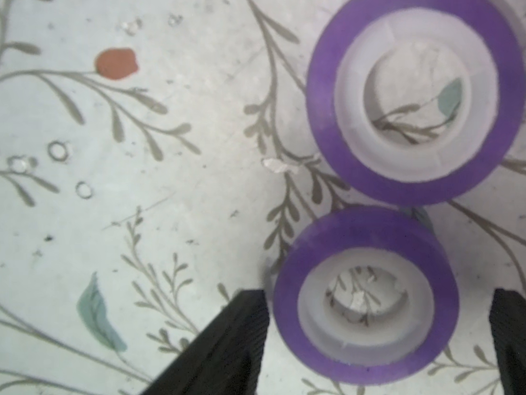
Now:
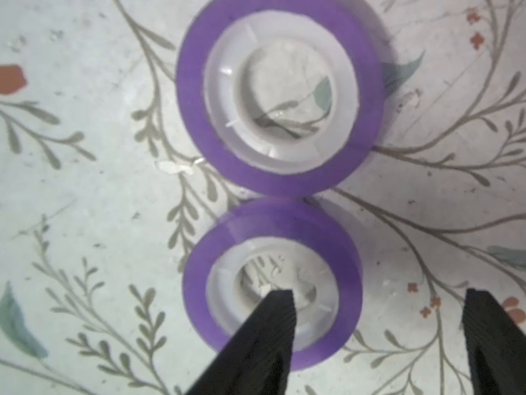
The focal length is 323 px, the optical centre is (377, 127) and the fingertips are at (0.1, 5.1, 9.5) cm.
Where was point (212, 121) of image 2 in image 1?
[339, 122]
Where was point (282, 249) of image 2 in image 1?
[380, 258]
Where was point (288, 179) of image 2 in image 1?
[408, 187]
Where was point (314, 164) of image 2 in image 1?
[438, 173]
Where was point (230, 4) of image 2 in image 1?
out of view
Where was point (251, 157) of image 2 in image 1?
[373, 163]
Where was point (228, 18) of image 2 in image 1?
[372, 14]
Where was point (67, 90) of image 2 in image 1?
[180, 78]
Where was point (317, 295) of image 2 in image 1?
[409, 307]
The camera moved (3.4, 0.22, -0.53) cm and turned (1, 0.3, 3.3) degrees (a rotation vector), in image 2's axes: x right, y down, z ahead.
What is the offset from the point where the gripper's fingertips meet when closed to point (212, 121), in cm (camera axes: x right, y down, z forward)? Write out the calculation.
In image 1: (339, 122)
Lens distortion: small
With the camera's turn undone = (339, 122) rotated by (-1, -0.3, -3.3) degrees = (337, 130)
Shift in x = 337 - 212 = 125 px
Pixels from centre = 337 - 377 = -40 px
Depth = (focal length * move right - pixels from centre * move ahead) / shift = (323 * 3.4 - (-40) * (-0.53)) / 125 = (1098.2 - 21.2) / 125 = 1077 / 125 = 8.6 cm
Right of the camera = (x - centre x) * depth / focal length = (212 - 377) * 8.6 / 323 = -4.4 cm
Down from the camera = (y - centre y) * depth / focal length = (121 - 127) * 8.6 / 323 = -0.2 cm
From the fingertips = (right, down, depth) - fingertips = (-4.4, -0.2, 8.6) - (0.1, 5.1, 9.5) = (-4.5, -5.3, -0.9) cm
Between the fingers? no
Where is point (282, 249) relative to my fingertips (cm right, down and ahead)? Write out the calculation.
In image 1: (380, 258)
Lens distortion: small
With the camera's turn undone = (380, 258) rotated by (-1, -0.3, -3.3) degrees = (386, 264)
Shift in x = 386 - 282 = 104 px
Pixels from centre = 386 - 377 = 9 px
Depth = (focal length * move right - pixels from centre * move ahead) / shift = (323 * 3.4 - 9 * (-0.53)) / 104 = (1098.2 - (-4.77)) / 104 = 1102.97 / 104 = 10.6 cm
Right of the camera ≈ -3.1 cm
Down from the camera ≈ 3.8 cm
From the fingertips = (right, down, depth) - fingertips = (-3.1, 3.8, 10.6) - (0.1, 5.1, 9.5) = (-3.2, -1.3, 1.1) cm
Between the fingers? no
